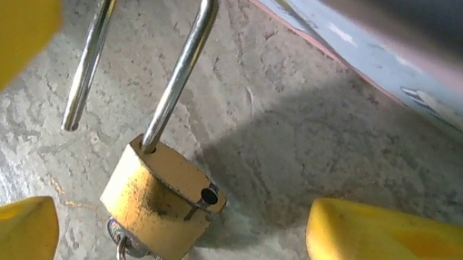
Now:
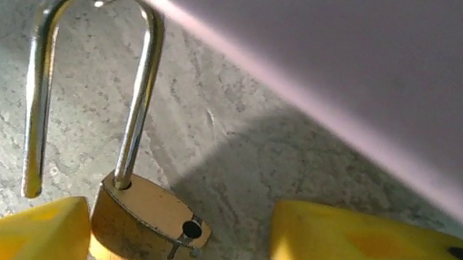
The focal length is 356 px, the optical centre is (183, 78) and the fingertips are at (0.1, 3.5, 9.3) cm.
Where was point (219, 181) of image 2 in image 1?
[253, 157]
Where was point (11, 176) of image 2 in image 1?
[53, 142]
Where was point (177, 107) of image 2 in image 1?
[218, 84]
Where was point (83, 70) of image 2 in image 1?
[131, 46]
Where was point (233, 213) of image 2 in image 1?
[266, 189]
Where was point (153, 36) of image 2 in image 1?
[211, 0]
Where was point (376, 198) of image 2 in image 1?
[411, 182]
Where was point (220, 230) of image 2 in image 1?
[251, 204]
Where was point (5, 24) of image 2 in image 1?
[62, 0]
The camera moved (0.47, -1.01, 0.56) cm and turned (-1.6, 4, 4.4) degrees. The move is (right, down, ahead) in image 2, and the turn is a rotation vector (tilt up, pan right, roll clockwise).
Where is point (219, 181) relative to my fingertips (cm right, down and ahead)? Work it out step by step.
In image 1: (253, 157)
Lens distortion: small
Without the rotation = (253, 157) rotated by (1.6, -4, -4.4) degrees = (233, 141)
Disparity in y = 141 - 181 = -40 px
Pixels from centre = 141 - 78 = 63 px
Depth = (focal length × move down - pixels from centre × move ahead) / disparity = (356 × (-1.01) - 63 × 0.56) / (-40) = (-359.56 - 35.28) / (-40) = -394.84 / (-40) = 9.9 cm
Right of the camera = (x - centre x) × depth / focal length = (219 - 183) × 9.9 / 356 = 1.0 cm
Down from the camera = (y - centre y) × depth / focal length = (181 - 78) × 9.9 / 356 = 2.9 cm
From the fingertips = (right, down, depth) - fingertips = (1.0, 2.9, 9.9) - (0.1, 3.5, 9.3) = (0.9, -0.6, 0.6) cm
Between the fingers? maybe
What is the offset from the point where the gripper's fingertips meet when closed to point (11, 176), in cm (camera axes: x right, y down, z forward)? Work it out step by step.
In image 1: (53, 142)
Lens distortion: small
Without the rotation = (53, 142) rotated by (1.6, -4, -4.4) degrees = (30, 144)
Disparity in y = 144 - 176 = -32 px
Pixels from centre = 144 - 78 = 66 px
Depth = (focal length × move down - pixels from centre × move ahead) / disparity = (356 × (-1.01) - 66 × 0.56) / (-32) = (-359.56 - 36.96) / (-32) = -396.52 / (-32) = 12.4 cm
Right of the camera = (x - centre x) × depth / focal length = (11 - 183) × 12.4 / 356 = -6.0 cm
Down from the camera = (y - centre y) × depth / focal length = (176 - 78) × 12.4 / 356 = 3.4 cm
From the fingertips = (right, down, depth) - fingertips = (-6.0, 3.4, 12.4) - (0.1, 3.5, 9.3) = (-6.1, -0.1, 3.1) cm
Between the fingers? no
